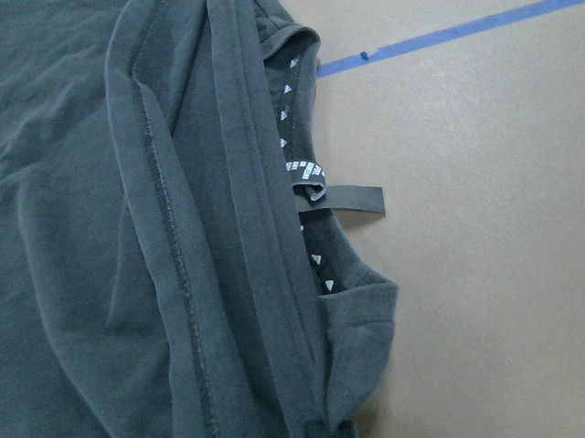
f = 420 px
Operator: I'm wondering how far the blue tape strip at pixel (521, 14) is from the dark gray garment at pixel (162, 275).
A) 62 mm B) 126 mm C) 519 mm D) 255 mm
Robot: D) 255 mm
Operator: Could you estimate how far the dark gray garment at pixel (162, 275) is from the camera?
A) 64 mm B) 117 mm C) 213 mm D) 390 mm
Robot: C) 213 mm
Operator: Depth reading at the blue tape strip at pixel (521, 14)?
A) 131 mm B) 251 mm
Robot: B) 251 mm
